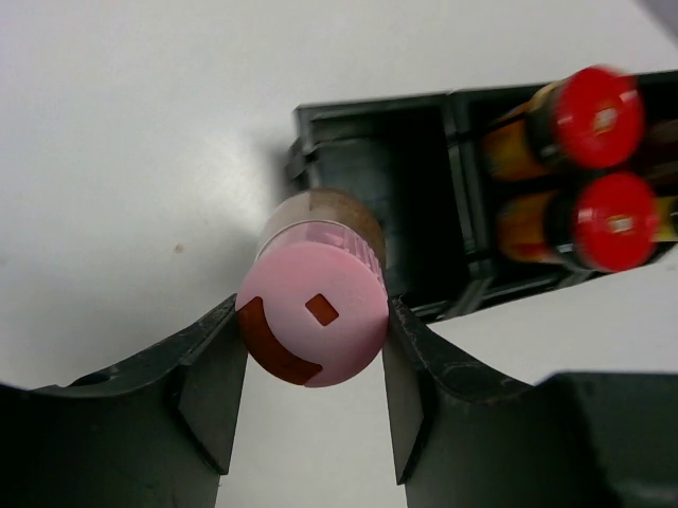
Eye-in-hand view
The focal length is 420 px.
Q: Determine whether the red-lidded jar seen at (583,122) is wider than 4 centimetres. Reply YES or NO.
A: YES
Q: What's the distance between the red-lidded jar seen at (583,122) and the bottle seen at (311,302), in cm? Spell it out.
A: twenty-four centimetres
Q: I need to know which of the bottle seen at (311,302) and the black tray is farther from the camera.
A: the black tray
